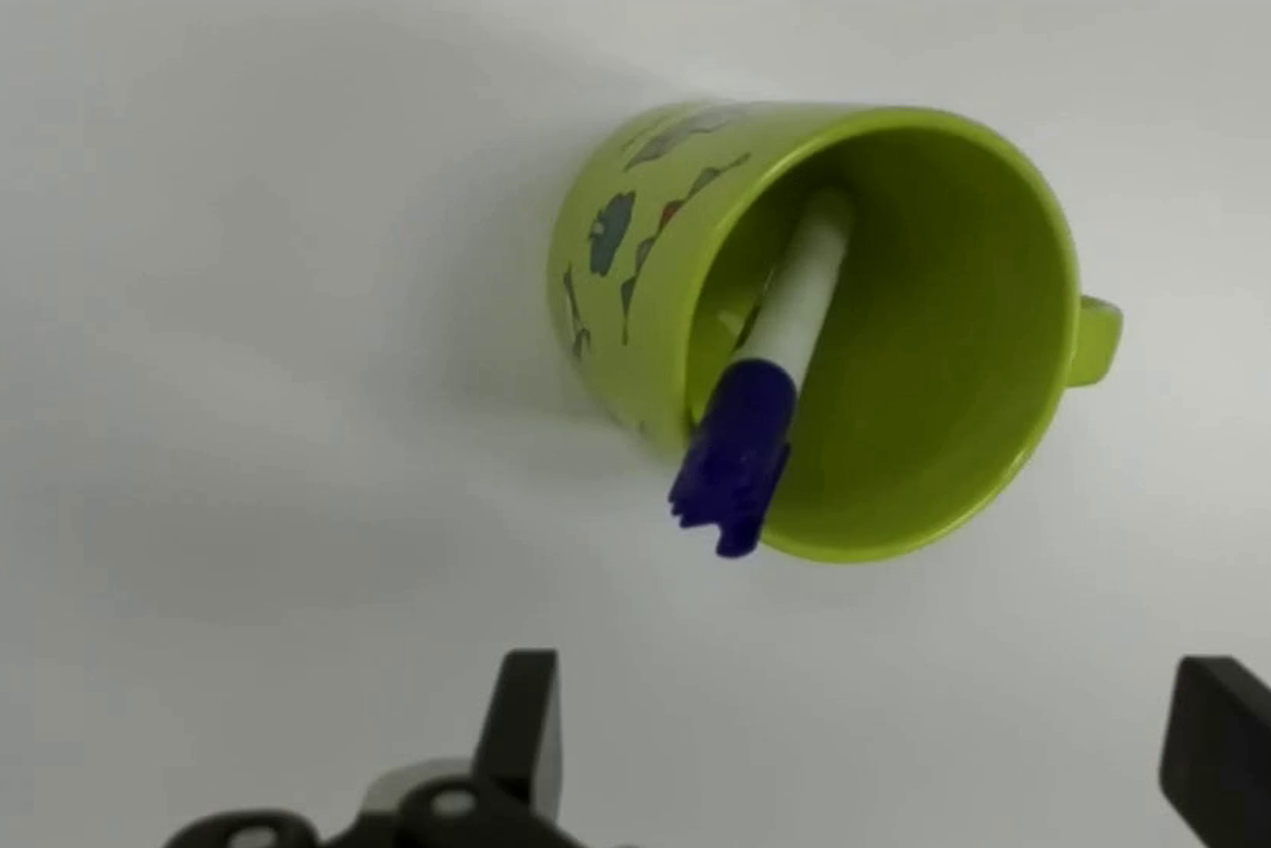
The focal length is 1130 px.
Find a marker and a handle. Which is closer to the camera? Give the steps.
Marker: at (737, 453), depth ≈ 19.0 cm
Handle: at (1101, 322), depth ≈ 24.4 cm
Comparison: 19.0 < 24.4
Closer to the camera: marker
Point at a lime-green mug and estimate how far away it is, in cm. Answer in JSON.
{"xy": [964, 329], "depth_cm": 23.7}
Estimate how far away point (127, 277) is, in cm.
24.3
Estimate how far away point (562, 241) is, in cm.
25.6
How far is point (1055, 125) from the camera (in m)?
0.30
